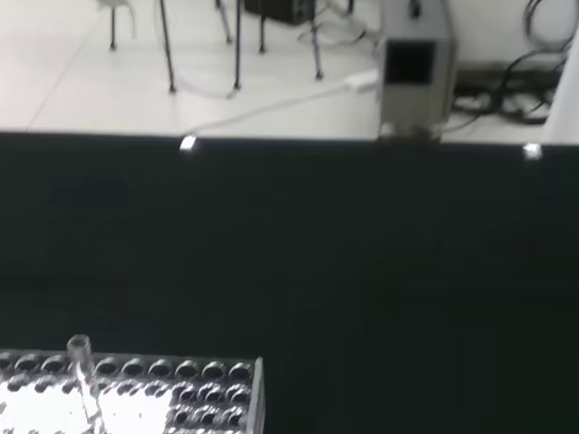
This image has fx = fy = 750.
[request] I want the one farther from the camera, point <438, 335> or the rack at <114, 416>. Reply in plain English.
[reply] Of point <438, 335> and the rack at <114, 416>, the one sitting further away is point <438, 335>.
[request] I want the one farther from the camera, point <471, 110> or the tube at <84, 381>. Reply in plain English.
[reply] Of point <471, 110> and the tube at <84, 381>, the one sitting further away is point <471, 110>.
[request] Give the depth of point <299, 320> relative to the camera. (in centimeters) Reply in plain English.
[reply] Seen from the camera, point <299, 320> lies at a depth of 80.4 cm.
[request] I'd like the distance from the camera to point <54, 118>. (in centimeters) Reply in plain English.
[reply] From the viewpoint of this photo, point <54, 118> is 258.3 cm away.
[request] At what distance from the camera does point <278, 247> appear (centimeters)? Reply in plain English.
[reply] Along the camera's viewing axis, point <278, 247> is 90.4 cm out.
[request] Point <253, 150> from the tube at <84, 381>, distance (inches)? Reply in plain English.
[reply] The distance of point <253, 150> from the tube at <84, 381> is about 21.6 in.
